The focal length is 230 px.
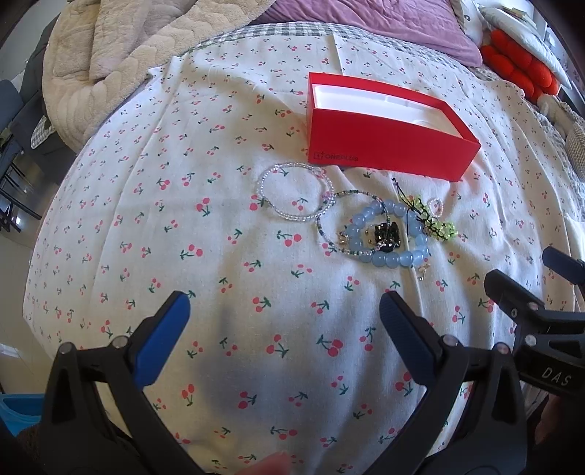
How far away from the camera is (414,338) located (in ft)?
0.23

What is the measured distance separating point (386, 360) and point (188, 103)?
14.95 inches

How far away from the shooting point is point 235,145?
0.717 ft

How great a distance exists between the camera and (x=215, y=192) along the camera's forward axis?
0.634ft

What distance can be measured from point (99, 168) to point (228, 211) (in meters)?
0.25

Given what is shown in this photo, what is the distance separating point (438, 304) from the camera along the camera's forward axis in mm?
139

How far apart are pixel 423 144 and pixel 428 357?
0.18 metres

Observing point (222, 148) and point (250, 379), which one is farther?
point (222, 148)

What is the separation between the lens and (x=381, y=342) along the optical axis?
0.435 ft

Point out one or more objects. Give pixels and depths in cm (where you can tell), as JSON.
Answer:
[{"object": "small pearl ring", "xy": [430, 206]}, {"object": "blue bead bracelet", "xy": [388, 260]}, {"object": "thin dark bead strand", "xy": [320, 227]}, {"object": "clear bead bracelet", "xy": [297, 218]}, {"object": "red box", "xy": [388, 146], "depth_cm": 17.4}, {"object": "black charm", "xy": [388, 234], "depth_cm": 16.6}]

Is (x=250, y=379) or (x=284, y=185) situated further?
(x=284, y=185)

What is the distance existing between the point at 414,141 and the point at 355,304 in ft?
0.48

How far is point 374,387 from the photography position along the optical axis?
0.12 meters

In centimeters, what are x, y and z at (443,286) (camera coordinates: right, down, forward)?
(13.1, 4.6, 14.6)

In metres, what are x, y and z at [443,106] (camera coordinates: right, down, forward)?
(0.202, -0.156, 0.197)

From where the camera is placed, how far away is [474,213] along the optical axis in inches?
6.82

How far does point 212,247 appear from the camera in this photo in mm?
170
